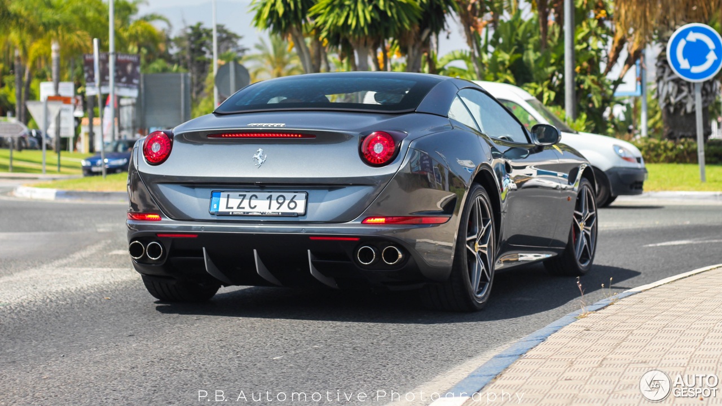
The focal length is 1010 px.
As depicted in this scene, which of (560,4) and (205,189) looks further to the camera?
(560,4)

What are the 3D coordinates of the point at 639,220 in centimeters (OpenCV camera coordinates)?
(339, 22, 1230)

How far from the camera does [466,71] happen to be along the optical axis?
27438 mm

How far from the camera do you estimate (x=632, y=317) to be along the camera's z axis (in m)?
5.12

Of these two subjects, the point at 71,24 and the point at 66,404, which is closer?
the point at 66,404

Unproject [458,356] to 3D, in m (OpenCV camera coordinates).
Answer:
(0.44, 0.69, 4.55)

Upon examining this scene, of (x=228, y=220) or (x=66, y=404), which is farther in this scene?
(x=228, y=220)

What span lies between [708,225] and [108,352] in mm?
8543

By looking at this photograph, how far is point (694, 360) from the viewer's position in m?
3.98

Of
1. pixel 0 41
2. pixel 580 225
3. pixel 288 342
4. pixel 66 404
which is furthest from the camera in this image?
pixel 0 41

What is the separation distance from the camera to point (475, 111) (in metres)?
6.21

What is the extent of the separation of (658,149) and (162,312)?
21.3 m

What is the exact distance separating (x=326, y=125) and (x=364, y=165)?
1.01 feet

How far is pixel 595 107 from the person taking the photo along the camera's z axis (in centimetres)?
2819

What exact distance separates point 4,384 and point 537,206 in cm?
370

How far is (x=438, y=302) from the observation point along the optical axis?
562 centimetres

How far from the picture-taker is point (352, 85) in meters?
5.96

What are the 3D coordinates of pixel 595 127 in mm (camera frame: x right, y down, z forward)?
(6614, -2141, 28531)

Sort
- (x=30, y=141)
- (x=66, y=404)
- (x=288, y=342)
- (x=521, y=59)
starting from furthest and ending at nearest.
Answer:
(x=30, y=141) > (x=521, y=59) > (x=288, y=342) > (x=66, y=404)

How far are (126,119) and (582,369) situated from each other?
218 feet

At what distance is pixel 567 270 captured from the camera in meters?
7.44

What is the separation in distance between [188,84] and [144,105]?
2426mm

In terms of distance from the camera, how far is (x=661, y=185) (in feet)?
58.2
